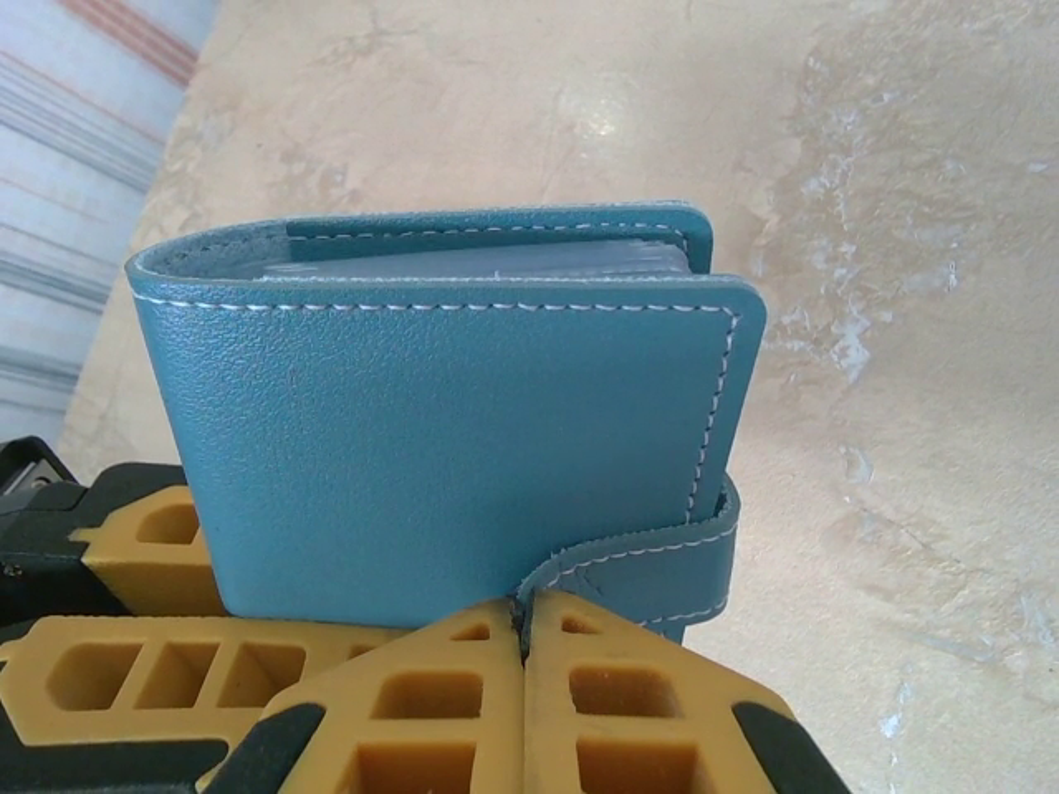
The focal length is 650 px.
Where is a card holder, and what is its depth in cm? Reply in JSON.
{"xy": [417, 445], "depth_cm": 8.3}
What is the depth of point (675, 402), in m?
0.080
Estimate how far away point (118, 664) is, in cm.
9.6
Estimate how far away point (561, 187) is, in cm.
33.2
